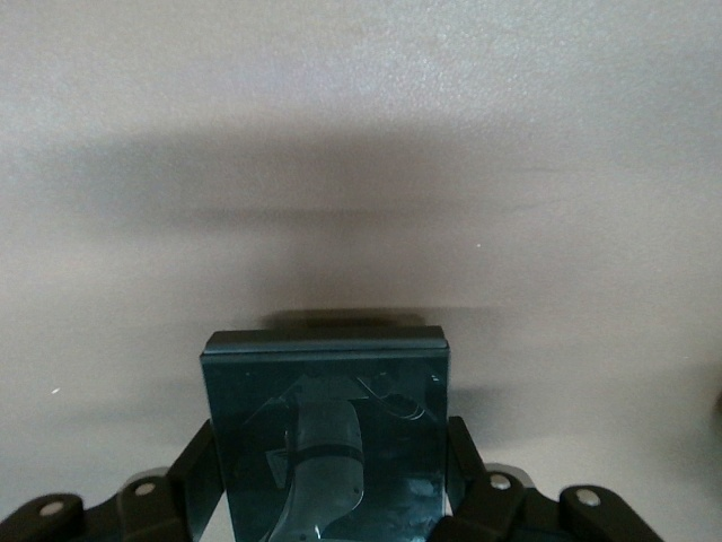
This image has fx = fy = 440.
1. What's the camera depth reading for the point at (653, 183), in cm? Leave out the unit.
12.7
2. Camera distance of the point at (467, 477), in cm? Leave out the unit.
11.6
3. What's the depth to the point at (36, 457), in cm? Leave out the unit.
17.5
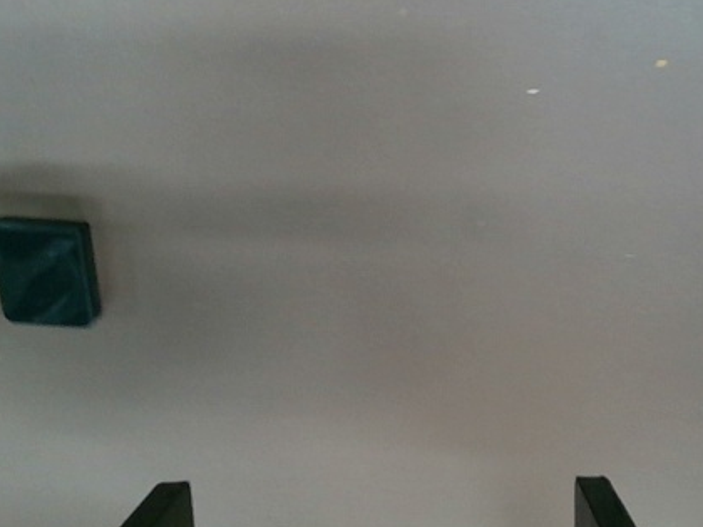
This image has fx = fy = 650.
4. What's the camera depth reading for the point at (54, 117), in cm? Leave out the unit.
47.9
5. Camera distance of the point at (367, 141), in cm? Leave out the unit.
44.5
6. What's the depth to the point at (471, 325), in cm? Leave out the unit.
48.8
